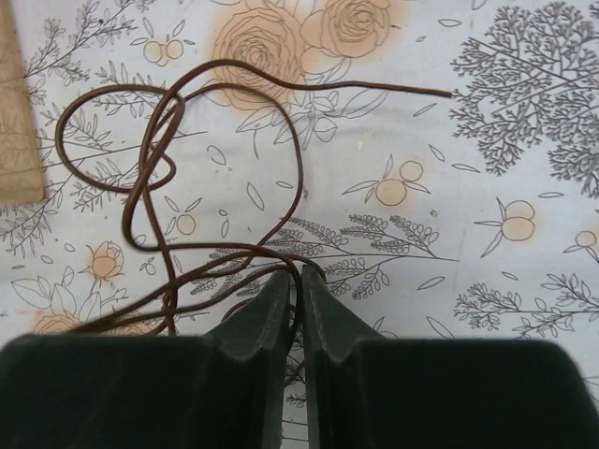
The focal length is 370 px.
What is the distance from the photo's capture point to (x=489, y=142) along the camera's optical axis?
0.438 ft

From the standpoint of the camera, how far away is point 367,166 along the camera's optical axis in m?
0.14

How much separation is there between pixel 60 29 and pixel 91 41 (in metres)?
0.02

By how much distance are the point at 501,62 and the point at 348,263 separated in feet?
0.30

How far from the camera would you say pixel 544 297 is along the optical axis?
13.4cm

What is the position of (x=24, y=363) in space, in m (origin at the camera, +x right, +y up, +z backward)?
(-0.025, -0.012, -0.033)

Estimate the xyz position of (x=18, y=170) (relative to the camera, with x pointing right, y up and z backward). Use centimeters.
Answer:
(-13.8, 2.8, -17.8)

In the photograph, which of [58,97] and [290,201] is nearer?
[290,201]

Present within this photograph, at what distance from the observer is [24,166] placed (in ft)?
0.58

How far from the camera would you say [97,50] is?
16.6 cm

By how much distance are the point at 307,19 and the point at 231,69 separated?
0.120 ft

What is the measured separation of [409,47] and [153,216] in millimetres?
127

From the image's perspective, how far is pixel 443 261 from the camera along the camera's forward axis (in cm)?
14.1

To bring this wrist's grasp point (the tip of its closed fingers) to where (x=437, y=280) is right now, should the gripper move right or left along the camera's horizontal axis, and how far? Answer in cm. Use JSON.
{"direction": "right", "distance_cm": 5.5}

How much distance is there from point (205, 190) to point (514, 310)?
0.13 metres

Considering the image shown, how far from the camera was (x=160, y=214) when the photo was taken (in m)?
0.17

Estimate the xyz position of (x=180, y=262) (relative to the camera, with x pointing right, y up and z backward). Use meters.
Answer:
(-0.054, -0.015, -0.165)

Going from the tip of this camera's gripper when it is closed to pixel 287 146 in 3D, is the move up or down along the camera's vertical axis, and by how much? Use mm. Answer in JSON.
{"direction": "up", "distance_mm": 53}

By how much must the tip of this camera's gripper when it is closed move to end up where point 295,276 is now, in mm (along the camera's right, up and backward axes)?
(0, -1, -3)

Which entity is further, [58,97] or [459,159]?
[58,97]

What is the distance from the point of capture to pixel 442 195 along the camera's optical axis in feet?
0.46

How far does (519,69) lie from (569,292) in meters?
0.08

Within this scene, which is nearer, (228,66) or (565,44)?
(565,44)

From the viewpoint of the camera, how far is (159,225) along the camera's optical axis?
166 mm

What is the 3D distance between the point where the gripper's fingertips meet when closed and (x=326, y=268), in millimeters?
13
